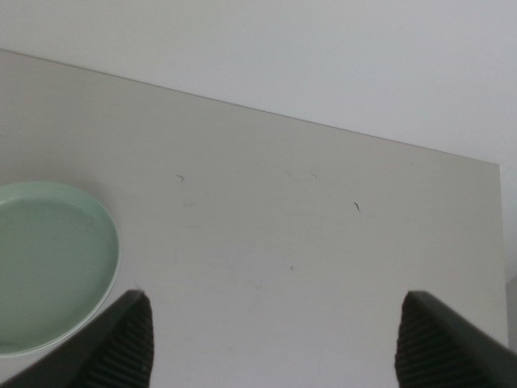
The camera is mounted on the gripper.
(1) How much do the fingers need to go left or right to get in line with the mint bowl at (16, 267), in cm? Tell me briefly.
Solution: 24.2 cm left, approximately.
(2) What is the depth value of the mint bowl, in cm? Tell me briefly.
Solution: Somewhere near 49.2 cm.
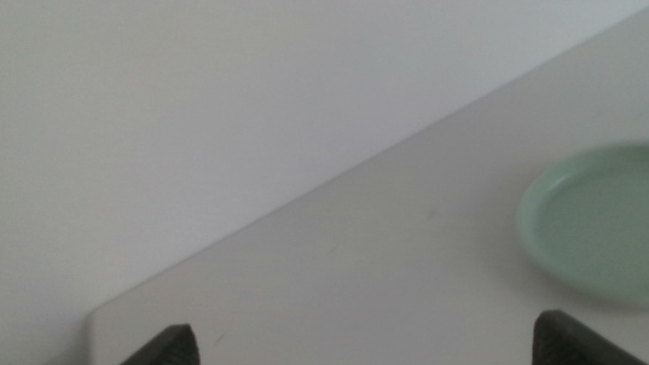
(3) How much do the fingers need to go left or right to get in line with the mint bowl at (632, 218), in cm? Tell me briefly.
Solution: 24.0 cm right, approximately.
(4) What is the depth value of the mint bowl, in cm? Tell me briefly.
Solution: Somewhere near 48.0 cm.
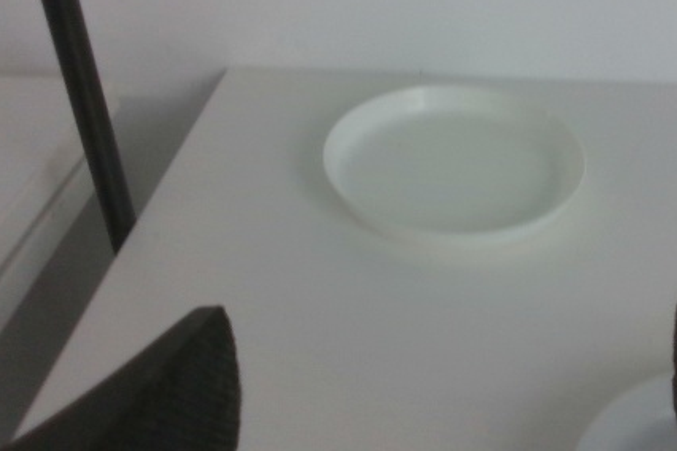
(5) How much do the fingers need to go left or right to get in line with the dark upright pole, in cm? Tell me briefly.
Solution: 20.5 cm left, approximately.
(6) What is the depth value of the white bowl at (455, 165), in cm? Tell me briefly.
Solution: Somewhere near 53.6 cm.
